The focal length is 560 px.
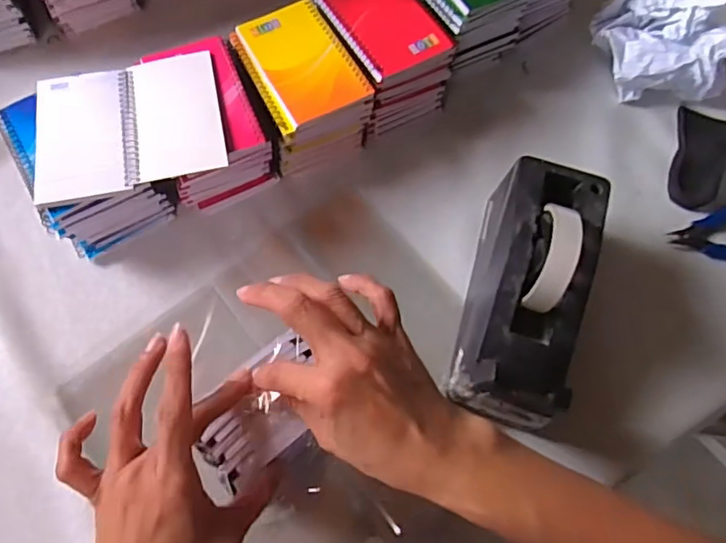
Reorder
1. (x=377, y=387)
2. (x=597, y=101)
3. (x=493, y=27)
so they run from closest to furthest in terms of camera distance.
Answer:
(x=377, y=387) → (x=493, y=27) → (x=597, y=101)

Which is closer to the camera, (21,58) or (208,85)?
(208,85)

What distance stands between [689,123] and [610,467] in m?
0.358

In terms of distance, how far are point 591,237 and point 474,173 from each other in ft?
0.502

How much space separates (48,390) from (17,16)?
0.389 metres

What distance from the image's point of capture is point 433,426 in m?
0.315

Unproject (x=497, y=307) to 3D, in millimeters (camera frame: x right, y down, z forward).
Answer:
(100, 24, 458)

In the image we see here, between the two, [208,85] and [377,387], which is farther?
[208,85]

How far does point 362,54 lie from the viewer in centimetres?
50.8

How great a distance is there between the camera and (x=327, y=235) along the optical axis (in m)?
0.525

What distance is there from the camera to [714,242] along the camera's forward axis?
22.55 inches

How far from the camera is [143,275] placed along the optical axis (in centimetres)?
50.6

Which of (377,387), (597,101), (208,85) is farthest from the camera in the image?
(597,101)

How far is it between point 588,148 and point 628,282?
138 millimetres

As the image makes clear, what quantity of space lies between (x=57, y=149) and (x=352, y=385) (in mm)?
334

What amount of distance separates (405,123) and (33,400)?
1.419 ft

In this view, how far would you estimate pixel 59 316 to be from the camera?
484 millimetres

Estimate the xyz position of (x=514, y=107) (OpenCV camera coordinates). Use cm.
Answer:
(16.0, -18.2, 61.4)

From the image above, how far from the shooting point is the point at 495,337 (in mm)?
458

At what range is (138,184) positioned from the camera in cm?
44.3

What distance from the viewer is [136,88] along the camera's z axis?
471 mm

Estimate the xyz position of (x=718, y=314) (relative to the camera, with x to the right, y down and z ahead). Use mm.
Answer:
(305, 31, 545)

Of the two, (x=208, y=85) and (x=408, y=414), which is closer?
(x=408, y=414)
